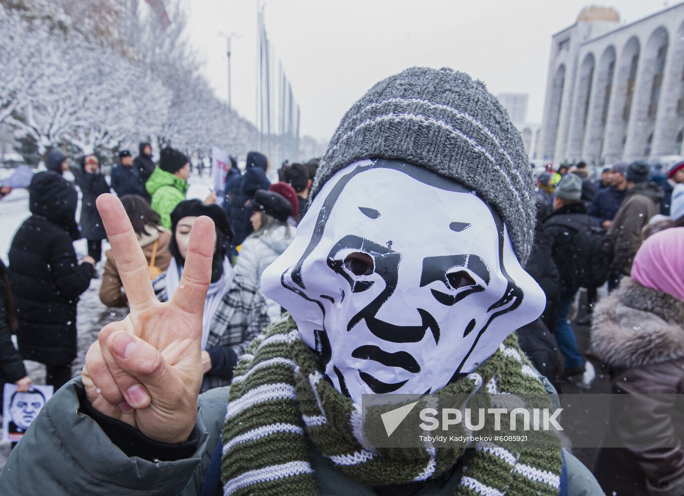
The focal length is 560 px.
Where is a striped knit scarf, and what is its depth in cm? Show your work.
Position in the image: (334, 429)
Edge pixels: (227, 416), (558, 449)
Span in the image = √((558 − 227)² + (449 − 416)²) = 333 px
True span ≈ 36.6 cm
Depth = focal length × true span ÷ span in the image = 560 × 36.6 ÷ 333 = 61.5 cm
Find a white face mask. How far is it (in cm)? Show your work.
Position in the image: (401, 280)
Edge pixels: (275, 260), (542, 307)
Span in the image = √((542 − 275)² + (307 − 260)²) = 271 px
True span ≈ 27.4 cm
Depth = focal length × true span ÷ span in the image = 560 × 27.4 ÷ 271 = 56.6 cm
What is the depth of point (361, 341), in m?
0.560
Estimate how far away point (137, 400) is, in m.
0.543
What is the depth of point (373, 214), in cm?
56.0
